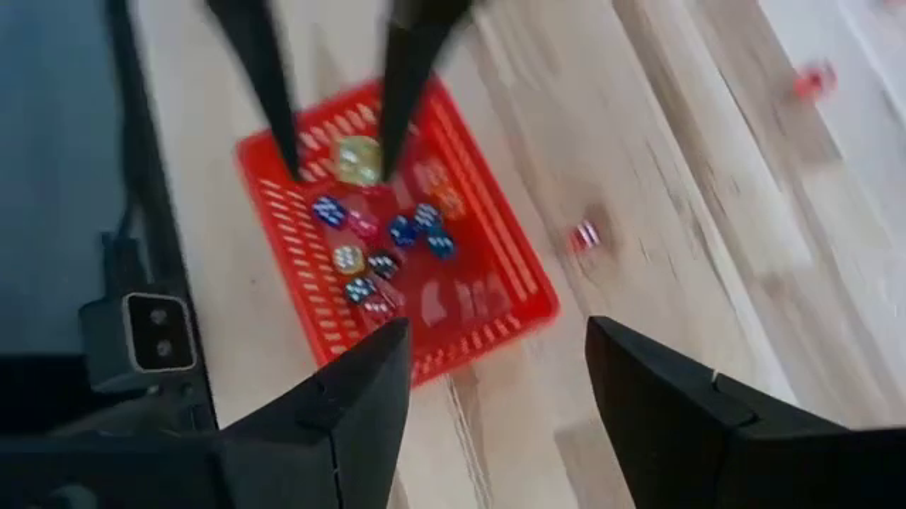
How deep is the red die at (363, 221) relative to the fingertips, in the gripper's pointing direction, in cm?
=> 16.6cm
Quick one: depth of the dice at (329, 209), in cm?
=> 27.3cm
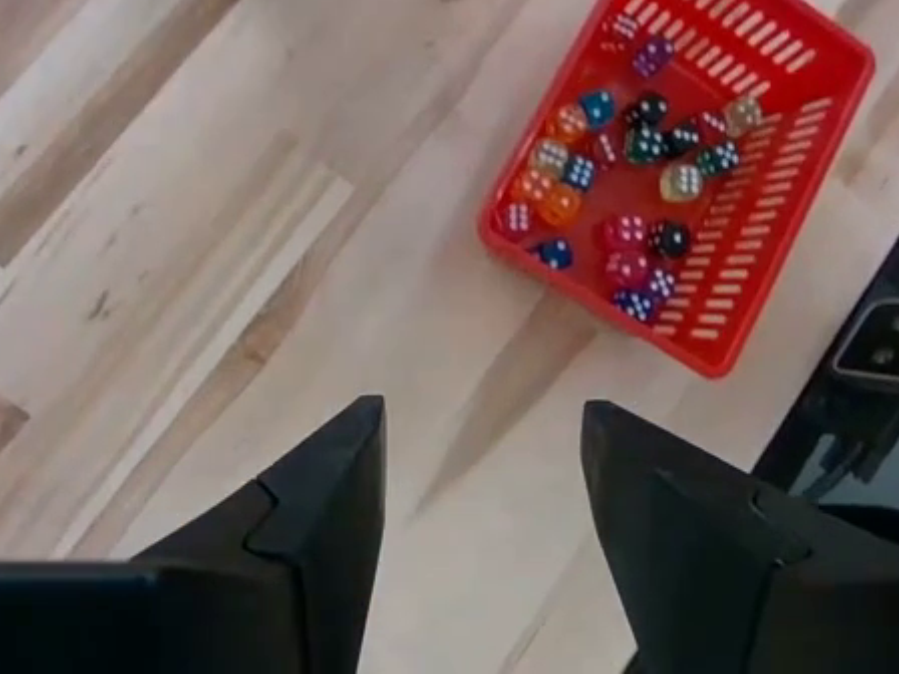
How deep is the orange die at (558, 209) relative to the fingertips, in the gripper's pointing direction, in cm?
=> 18.5cm
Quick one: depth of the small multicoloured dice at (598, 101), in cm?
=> 28.6cm
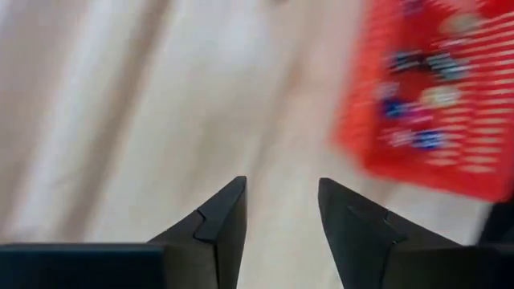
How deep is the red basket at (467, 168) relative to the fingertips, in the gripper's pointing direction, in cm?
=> 7.9cm
